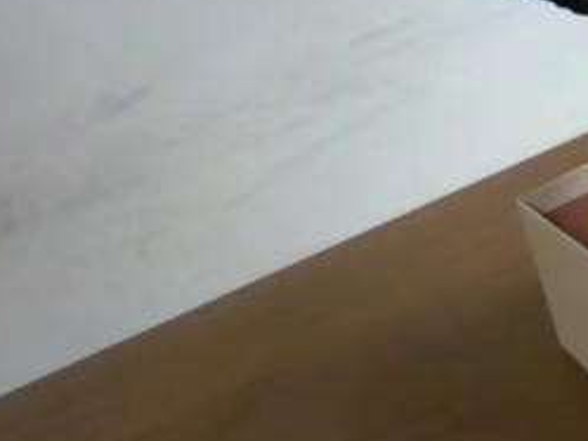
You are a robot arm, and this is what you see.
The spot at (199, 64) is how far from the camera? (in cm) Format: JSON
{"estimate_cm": 58.8}
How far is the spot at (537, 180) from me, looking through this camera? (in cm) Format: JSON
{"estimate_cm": 59.5}
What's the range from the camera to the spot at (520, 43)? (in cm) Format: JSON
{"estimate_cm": 60.9}
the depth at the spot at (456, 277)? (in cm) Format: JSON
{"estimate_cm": 51.2}
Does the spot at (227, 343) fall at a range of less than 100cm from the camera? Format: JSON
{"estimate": true}
